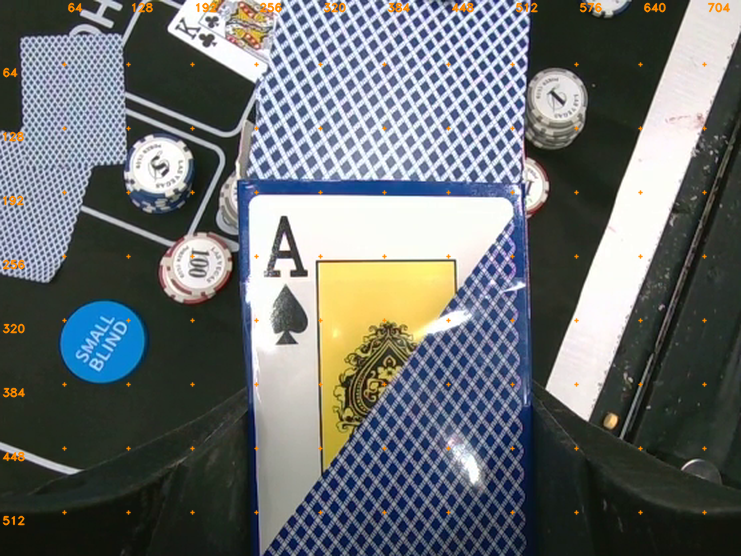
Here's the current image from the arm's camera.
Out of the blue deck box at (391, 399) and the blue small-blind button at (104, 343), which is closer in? The blue deck box.
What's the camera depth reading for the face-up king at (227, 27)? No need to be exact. 34 centimeters.
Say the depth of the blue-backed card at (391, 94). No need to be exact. 12 centimeters.
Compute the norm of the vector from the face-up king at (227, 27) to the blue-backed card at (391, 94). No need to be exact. 29 centimeters.
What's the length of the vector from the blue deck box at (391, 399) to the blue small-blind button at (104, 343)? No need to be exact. 28 centimeters.
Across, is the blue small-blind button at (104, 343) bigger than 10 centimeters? No.
